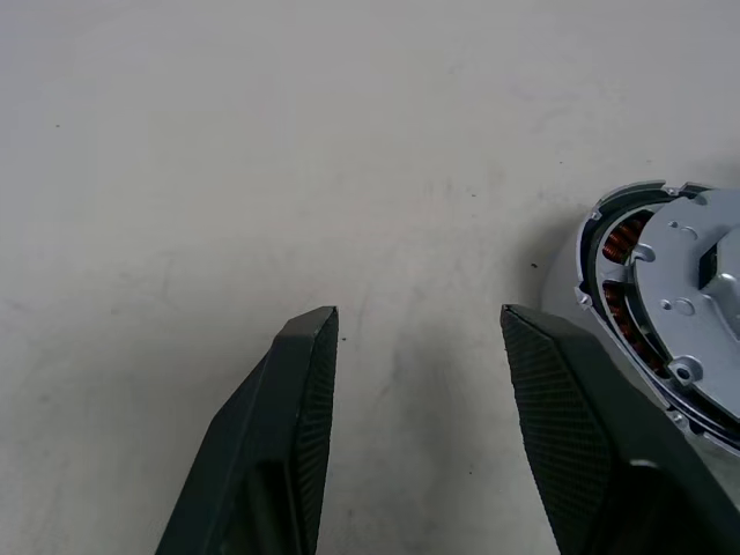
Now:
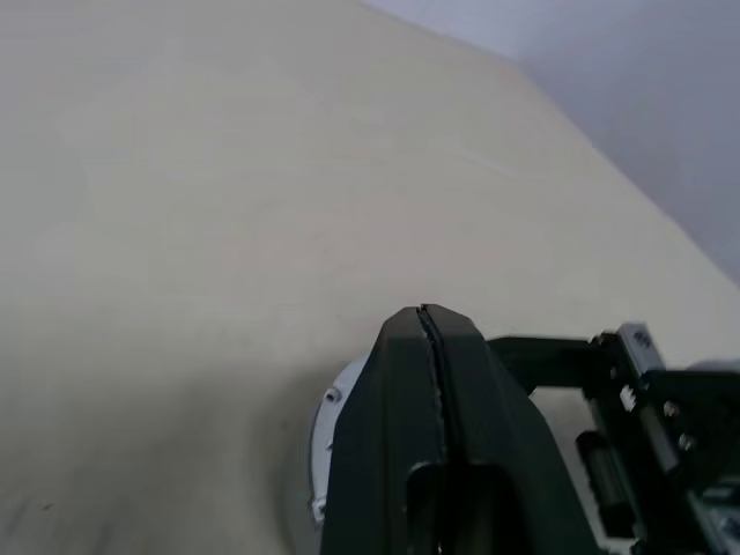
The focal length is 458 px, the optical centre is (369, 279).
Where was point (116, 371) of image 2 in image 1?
[399, 221]
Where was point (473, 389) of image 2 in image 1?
on the gripper
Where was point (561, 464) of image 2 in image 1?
on the gripper
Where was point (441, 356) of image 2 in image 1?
on the gripper
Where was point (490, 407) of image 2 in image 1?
on the gripper
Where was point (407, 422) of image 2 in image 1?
on the gripper
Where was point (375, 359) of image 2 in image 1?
on the gripper
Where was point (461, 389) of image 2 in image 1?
on the gripper
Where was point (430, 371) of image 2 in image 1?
on the gripper
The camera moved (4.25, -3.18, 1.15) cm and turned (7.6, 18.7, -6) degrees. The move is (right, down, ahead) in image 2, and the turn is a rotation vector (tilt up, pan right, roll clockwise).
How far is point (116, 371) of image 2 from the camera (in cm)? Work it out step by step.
Same point in image 1: (399, 221)
Lens distortion: small
With the camera's turn undone = (399, 221) rotated by (-7.6, -18.7, 6) degrees = (250, 277)
Parallax in x = 250 − 116 = 134 px
Pixels from centre = 250 − 369 = -119 px
Depth = (focal length × move right − pixels from centre × move ahead) / parallax = (458 × 4.25 − (-119) × 1.15) / 134 = (1946.5 − (-136.85)) / 134 = 2083.35 / 134 = 15.5 cm
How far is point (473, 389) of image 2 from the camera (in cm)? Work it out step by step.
Same point in image 1: it moves with the camera, so can't triangulate
Depth by eye ≈ 6.4 cm
